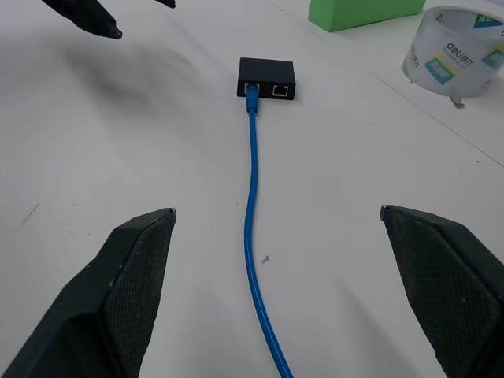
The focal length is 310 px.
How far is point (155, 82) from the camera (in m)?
0.310
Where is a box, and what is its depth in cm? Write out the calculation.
Pixel: (266, 78)
Edge pixels: (237, 76), (295, 81)
Size in the image = √((295 - 237)² + (81 - 76)²) = 58 px
True size ≈ 5.5 cm
Distance = focal length · true size / size in the image = 310 · 5.5 / 58 = 29.4 cm
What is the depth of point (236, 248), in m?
0.190
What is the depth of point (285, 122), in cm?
27.8
